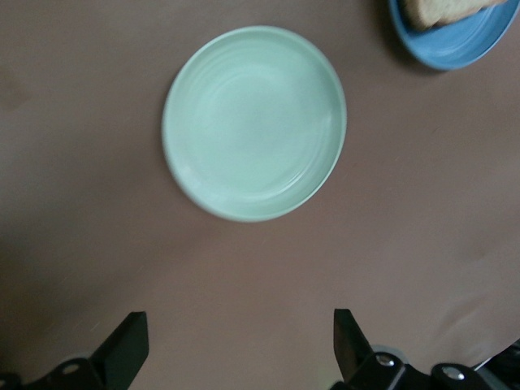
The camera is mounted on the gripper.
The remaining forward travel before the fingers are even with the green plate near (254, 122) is 199 millimetres.
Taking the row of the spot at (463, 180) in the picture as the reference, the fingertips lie below it.
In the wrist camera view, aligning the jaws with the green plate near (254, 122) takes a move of 1 millimetre to the right and 130 millimetres up.
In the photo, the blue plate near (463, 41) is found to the right of the gripper.
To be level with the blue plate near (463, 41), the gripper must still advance 253 millimetres.
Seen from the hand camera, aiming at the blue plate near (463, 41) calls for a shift up.
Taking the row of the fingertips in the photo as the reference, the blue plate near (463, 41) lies above it.
